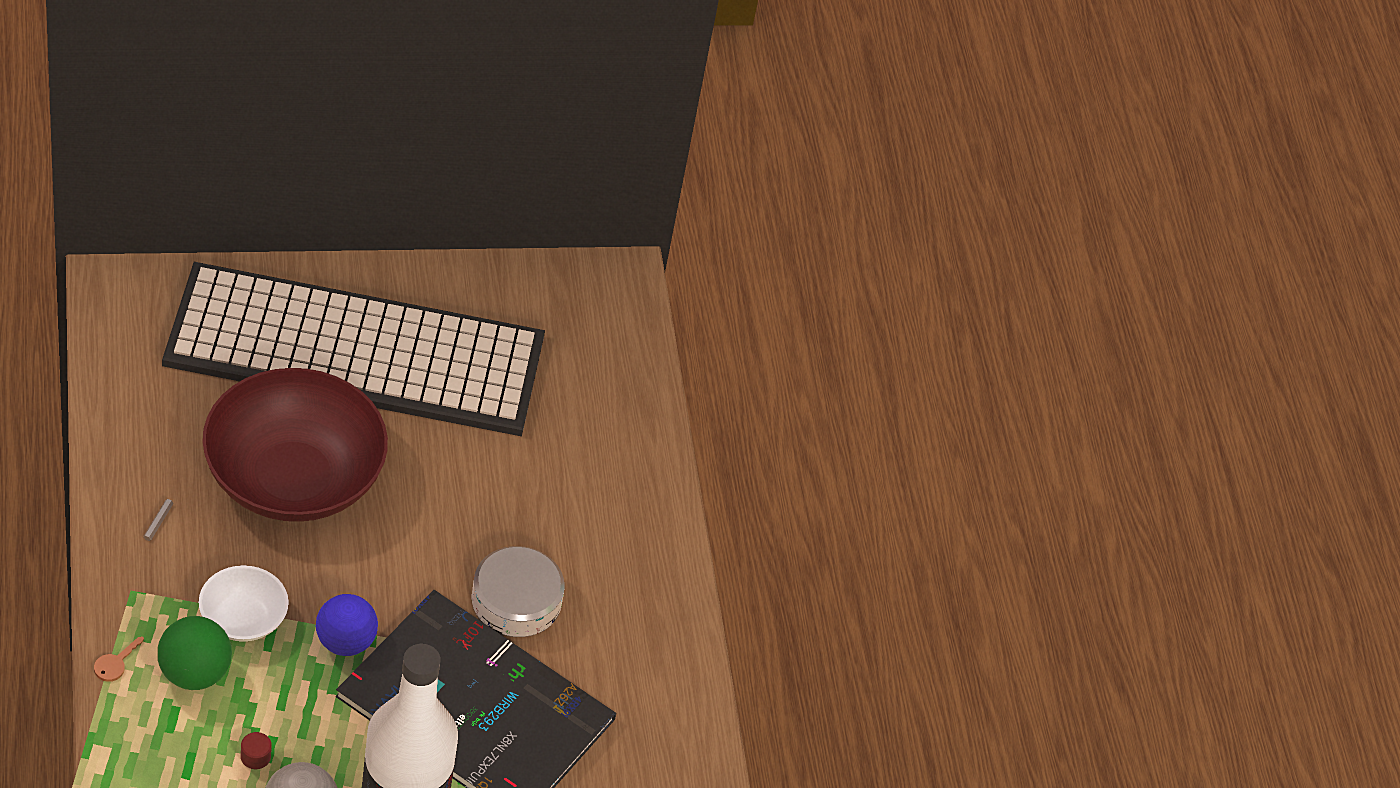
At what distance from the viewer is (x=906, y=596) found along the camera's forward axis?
12.806 ft

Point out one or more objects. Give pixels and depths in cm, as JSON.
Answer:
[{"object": "bowl", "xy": [244, 602], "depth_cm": 289.9}, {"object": "key", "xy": [114, 663], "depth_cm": 284.0}]

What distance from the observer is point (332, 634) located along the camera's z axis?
2.84 meters

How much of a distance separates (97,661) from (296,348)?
0.40 m

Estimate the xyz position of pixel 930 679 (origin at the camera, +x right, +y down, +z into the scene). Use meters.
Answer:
(0.282, 0.349, 3.831)

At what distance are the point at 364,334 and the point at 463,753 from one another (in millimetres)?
487

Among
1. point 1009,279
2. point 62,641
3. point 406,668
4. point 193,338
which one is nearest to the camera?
point 406,668

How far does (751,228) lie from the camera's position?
424.8 cm

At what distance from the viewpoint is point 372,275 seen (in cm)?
316.8

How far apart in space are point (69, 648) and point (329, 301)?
78.6cm

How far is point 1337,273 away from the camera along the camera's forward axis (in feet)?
14.26

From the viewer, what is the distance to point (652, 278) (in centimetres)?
321.7

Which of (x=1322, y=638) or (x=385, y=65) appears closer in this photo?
(x=385, y=65)

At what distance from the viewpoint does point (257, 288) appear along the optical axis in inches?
122.65

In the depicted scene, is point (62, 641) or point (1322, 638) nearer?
point (62, 641)

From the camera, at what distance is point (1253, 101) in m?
4.53

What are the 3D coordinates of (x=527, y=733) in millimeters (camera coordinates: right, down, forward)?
(-157, 308, 2843)

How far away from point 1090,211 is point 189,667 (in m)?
1.92
